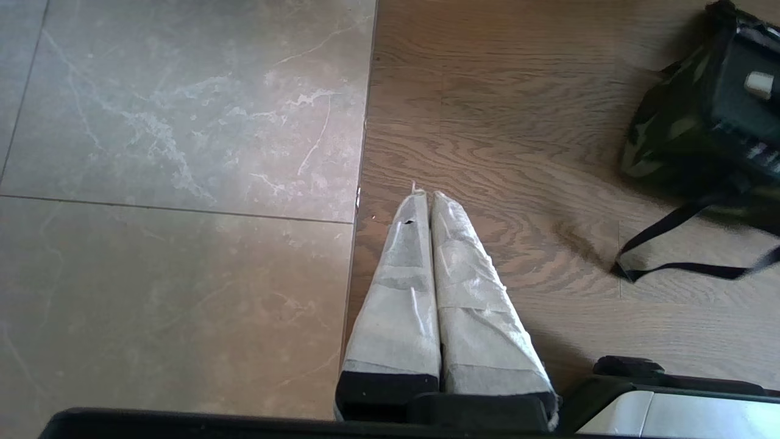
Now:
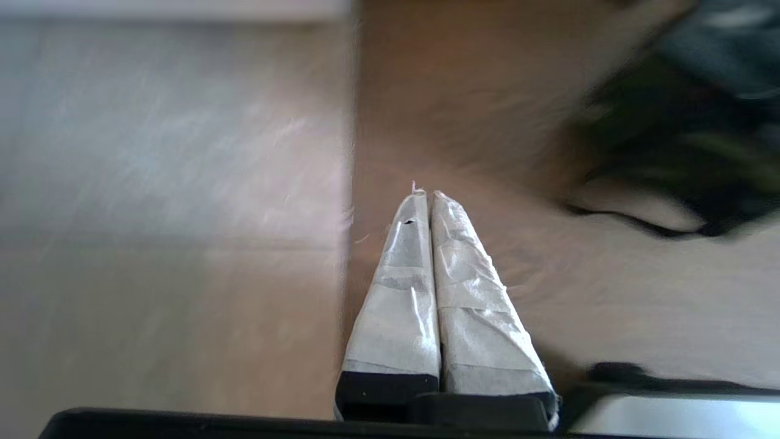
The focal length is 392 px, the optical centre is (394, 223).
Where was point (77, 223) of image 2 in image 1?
[85, 186]
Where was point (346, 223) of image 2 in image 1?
[359, 199]
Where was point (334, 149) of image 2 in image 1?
[350, 123]
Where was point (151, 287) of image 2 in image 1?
[158, 255]
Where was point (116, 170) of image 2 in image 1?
[126, 134]
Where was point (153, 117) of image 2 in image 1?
[165, 81]
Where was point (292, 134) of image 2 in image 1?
[306, 105]
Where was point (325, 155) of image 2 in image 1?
[340, 128]
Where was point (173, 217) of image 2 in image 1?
[183, 185]
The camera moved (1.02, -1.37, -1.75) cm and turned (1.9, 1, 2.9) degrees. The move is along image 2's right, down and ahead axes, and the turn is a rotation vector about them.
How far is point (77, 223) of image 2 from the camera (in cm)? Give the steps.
Same point in image 1: (85, 186)
Lens distortion: small
Without the rotation = (85, 186) rotated by (-1.9, -1, -2.9) degrees = (73, 215)
Parallax in y = 215 − 223 = -8 px, too small to triangulate
Depth by eye ≈ 66.9 cm
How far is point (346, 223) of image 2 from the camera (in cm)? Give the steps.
Same point in image 1: (359, 199)
Lens distortion: small
Without the rotation = (359, 199) rotated by (-1.9, -1, -2.9) degrees = (351, 214)
Parallax in y = 214 − 223 = -9 px, too small to triangulate
Depth by eye ≈ 67.4 cm
